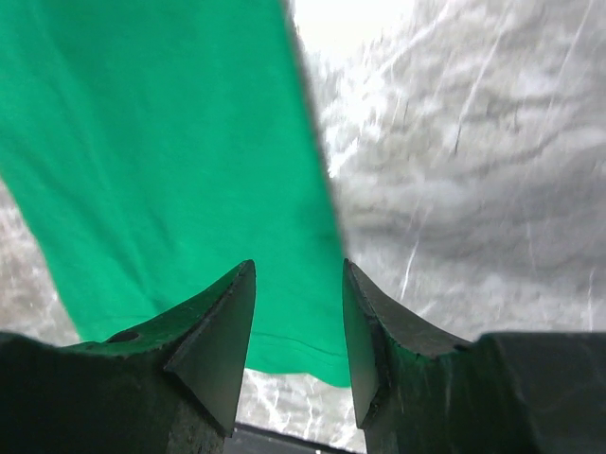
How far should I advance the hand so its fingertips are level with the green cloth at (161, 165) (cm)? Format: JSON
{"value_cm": 6.6}
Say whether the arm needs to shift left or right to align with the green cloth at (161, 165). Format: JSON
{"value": "left"}
